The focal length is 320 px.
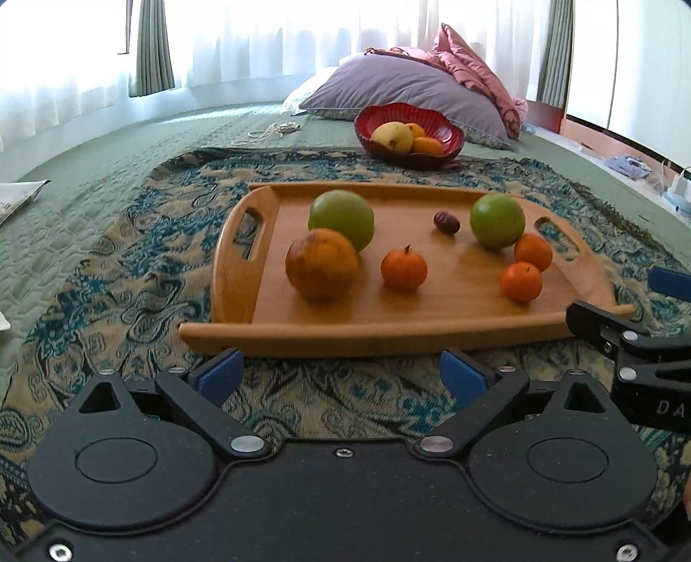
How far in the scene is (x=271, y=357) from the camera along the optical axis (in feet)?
0.642

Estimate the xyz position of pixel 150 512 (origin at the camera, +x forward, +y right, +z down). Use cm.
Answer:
(3.5, -3.2, 4.0)

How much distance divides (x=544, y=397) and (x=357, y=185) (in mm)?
346

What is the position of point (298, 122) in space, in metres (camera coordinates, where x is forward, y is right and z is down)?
(0.929, -0.141, -0.469)

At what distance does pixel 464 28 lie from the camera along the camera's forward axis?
4.102 feet

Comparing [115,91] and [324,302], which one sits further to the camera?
[115,91]

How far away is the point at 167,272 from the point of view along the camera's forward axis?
267 millimetres

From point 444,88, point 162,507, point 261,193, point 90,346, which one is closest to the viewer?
point 162,507

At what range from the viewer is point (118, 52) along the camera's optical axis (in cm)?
99.5

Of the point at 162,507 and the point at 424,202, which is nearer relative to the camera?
the point at 162,507

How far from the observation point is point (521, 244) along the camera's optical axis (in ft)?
0.889

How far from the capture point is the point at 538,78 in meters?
1.337

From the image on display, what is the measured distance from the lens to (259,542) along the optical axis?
3.4 cm

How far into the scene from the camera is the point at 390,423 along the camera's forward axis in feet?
0.540

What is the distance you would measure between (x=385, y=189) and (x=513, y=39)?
168.9 cm

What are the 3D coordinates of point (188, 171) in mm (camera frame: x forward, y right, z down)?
(500, -272, -176)

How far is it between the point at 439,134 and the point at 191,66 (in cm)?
147.2

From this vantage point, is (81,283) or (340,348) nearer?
(340,348)

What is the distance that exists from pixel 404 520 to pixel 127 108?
6.153 feet

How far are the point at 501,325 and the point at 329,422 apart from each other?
126 millimetres

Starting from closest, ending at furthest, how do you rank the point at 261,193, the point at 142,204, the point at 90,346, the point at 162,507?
the point at 162,507
the point at 90,346
the point at 261,193
the point at 142,204

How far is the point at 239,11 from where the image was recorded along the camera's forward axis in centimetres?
117.1

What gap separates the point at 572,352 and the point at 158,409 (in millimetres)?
270
